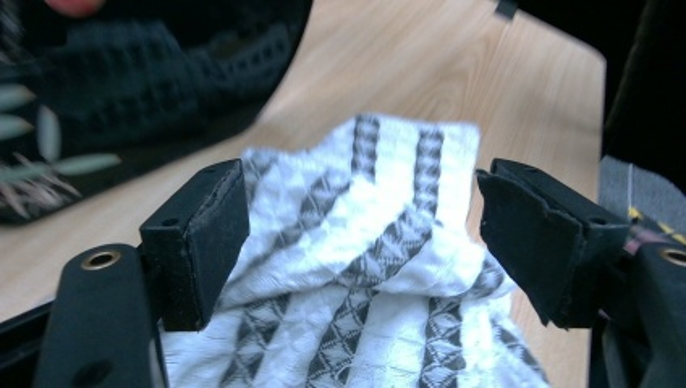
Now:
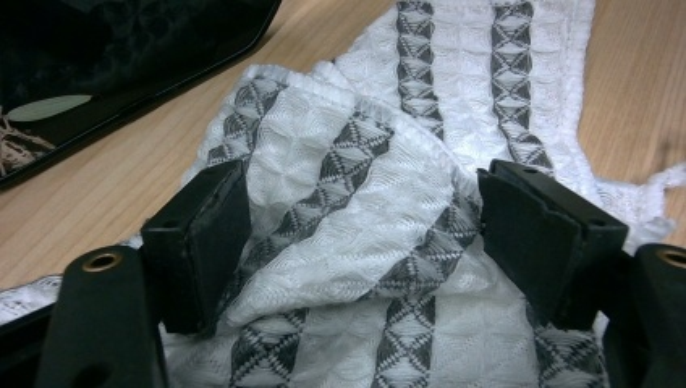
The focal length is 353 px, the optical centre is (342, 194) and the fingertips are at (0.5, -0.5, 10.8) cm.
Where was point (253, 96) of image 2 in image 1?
[252, 169]
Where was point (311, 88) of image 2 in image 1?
[295, 162]
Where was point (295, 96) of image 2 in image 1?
[283, 166]
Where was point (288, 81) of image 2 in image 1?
[278, 158]
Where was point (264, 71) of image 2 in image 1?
[259, 151]
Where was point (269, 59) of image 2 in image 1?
[258, 141]
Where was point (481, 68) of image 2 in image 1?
[408, 170]
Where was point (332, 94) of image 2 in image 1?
[310, 165]
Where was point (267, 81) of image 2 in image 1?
[263, 158]
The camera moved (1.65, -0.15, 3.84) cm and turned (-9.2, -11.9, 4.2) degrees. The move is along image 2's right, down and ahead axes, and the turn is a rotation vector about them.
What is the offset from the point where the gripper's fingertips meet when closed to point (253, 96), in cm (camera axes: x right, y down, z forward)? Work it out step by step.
Match in image 1: (252, 169)
Lens distortion: small
Without the rotation = (252, 169) rotated by (9.2, 11.9, -4.2) degrees = (322, 116)
Shift in x = 322 - 253 = 69 px
Pixels from centre = 322 - 342 = -20 px
Depth = (focal length * move right - pixels from centre * move ahead) / shift = (353 * 1.65 - (-20) * 3.84) / 69 = (582.45 - (-76.8)) / 69 = 659.25 / 69 = 9.6 cm
Right of the camera = (x - centre x) * depth / focal length = (253 - 342) * 9.6 / 353 = -2.4 cm
Down from the camera = (y - centre y) * depth / focal length = (96 - 194) * 9.6 / 353 = -2.7 cm
Offset = (right, down, depth) - fingertips = (-2.4, -2.7, 9.6) - (0.5, -0.5, 10.8) = (-2.9, -2.2, -1.2) cm
Between the fingers? no
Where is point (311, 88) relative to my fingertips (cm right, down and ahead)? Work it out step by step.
Match in image 1: (295, 162)
Lens distortion: small
Without the rotation = (295, 162) rotated by (9.2, 11.9, -4.2) degrees = (364, 105)
Shift in x = 364 - 311 = 53 px
Pixels from centre = 364 - 342 = 22 px
Depth = (focal length * move right - pixels from centre * move ahead) / shift = (353 * 1.65 - 22 * 3.84) / 53 = (582.45 - 84.48) / 53 = 497.97 / 53 = 9.4 cm
Right of the camera = (x - centre x) * depth / focal length = (311 - 342) * 9.4 / 353 = -0.8 cm
Down from the camera = (y - centre y) * depth / focal length = (88 - 194) * 9.4 / 353 = -2.8 cm
Offset = (right, down, depth) - fingertips = (-0.8, -2.8, 9.4) - (0.5, -0.5, 10.8) = (-1.3, -2.3, -1.4) cm
Between the fingers? no
